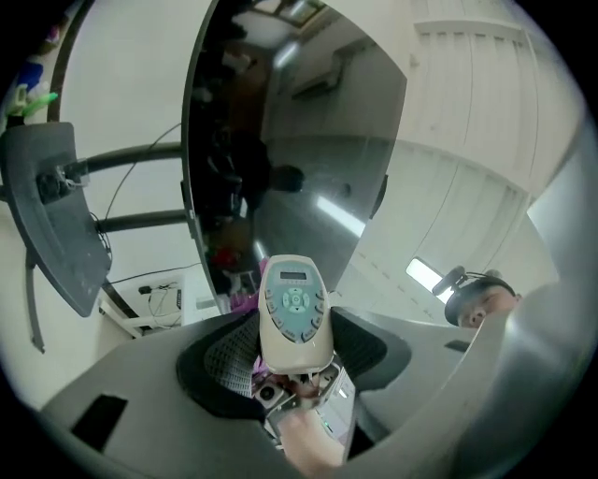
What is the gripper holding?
A remote control
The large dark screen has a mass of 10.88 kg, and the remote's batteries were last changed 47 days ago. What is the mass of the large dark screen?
10.88 kg
I'm checking: the remote located at (294, 313) further than 4 centimeters from the camera?
Yes.
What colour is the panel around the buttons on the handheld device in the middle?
Light blue-green
Who is nearer to the camera, the spot at (253, 286) or the spot at (184, 272)? Answer in a sentence.
The spot at (253, 286) is closest.
Compared with the spot at (261, 120), is the spot at (397, 153) closer to the camera?
No.
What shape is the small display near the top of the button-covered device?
It is a small rectangle.
